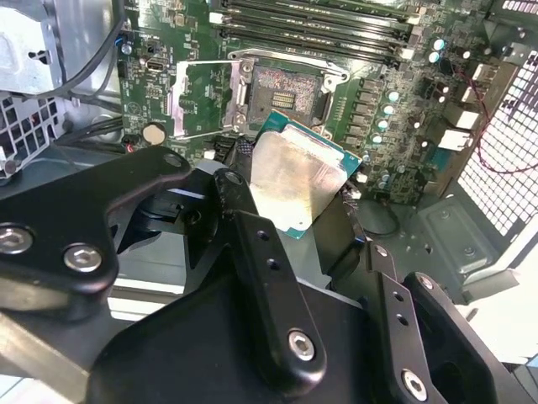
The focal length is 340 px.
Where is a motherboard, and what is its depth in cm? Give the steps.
Pixel: (361, 71)
Endpoints: (122, 102), (475, 102)
Size in the image = 475 - 122 = 353 px
Real size ≈ 30.4 cm
Distance from the camera = focal length × real size / size in the image = 340 × 30.4 / 353 = 29.3 cm
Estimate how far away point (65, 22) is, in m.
0.273
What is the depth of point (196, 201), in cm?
10.5
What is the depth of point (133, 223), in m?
0.098
